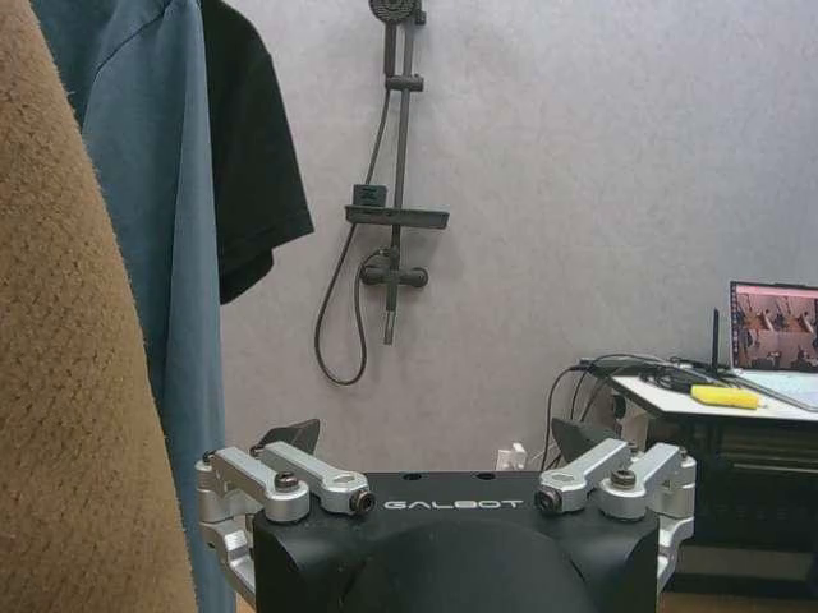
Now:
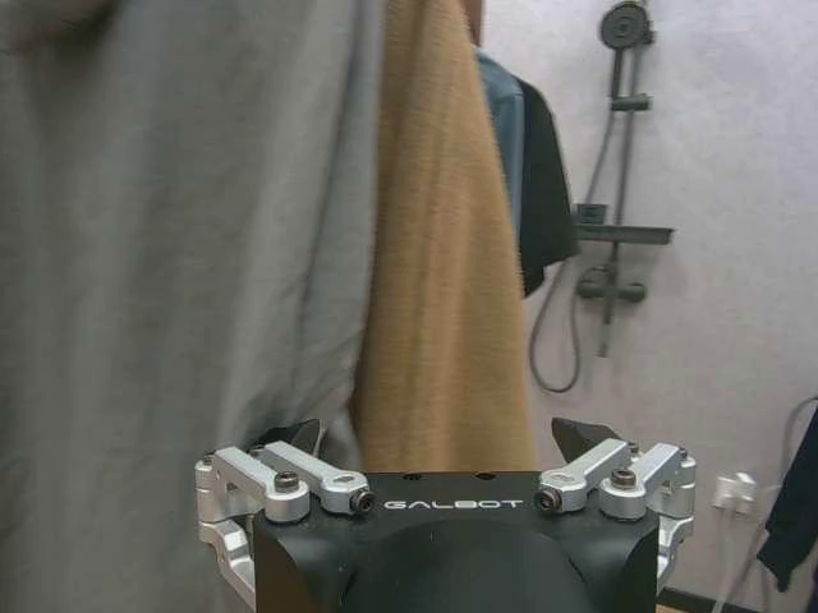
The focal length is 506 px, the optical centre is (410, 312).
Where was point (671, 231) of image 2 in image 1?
[447, 215]
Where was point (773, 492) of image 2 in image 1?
[539, 459]
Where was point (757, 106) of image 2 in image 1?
[517, 98]
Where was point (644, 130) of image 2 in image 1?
[419, 112]
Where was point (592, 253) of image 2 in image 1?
[373, 237]
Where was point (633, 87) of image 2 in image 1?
[407, 66]
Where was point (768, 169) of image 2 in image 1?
[528, 158]
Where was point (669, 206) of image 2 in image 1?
[444, 190]
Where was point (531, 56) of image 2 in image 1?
[303, 21]
